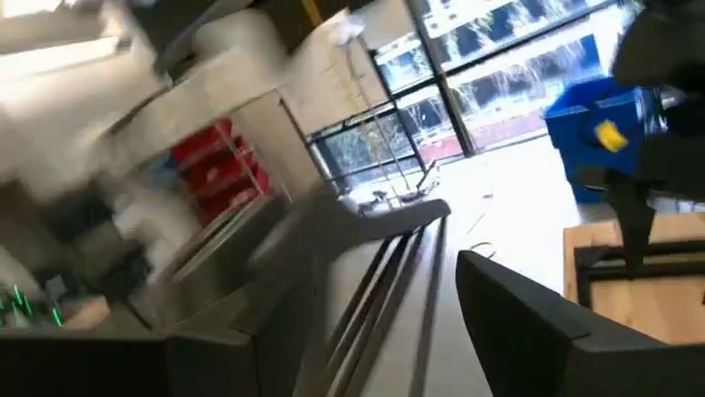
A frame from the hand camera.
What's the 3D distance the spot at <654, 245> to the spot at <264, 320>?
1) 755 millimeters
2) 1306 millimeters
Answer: 1)
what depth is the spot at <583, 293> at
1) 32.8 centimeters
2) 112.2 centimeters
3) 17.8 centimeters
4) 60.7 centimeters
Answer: 4)
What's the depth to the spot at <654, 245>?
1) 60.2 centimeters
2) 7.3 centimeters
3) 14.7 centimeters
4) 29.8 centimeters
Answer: 1)
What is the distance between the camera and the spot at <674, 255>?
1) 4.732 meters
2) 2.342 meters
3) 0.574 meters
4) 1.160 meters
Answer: 3)
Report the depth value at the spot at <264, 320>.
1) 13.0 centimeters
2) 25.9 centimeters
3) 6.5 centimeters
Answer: 3)
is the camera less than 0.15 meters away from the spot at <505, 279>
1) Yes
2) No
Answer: 1)
